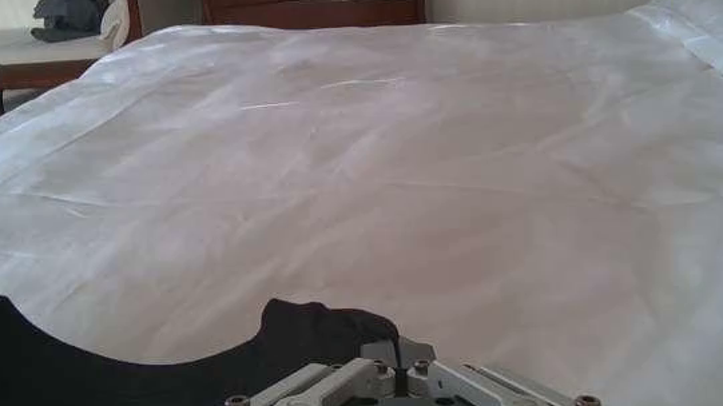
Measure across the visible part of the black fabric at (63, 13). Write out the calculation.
True size ≈ 38.6 cm
Endpoints: (33, 16), (104, 10)
Apparent size = √((104 − 33)² + (16 − 10)²) = 71 px
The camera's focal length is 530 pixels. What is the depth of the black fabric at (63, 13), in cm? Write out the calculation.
Depth = focal length × true size / apparent size = 530 × 38.6 / 71 = 288.1 cm
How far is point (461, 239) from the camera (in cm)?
42.0
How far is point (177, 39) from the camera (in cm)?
118.2
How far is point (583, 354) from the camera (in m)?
0.317
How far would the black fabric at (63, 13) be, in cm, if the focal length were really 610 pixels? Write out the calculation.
Depth = focal length × true size / apparent size = 610 × 38.6 / 71 = 331.6 cm
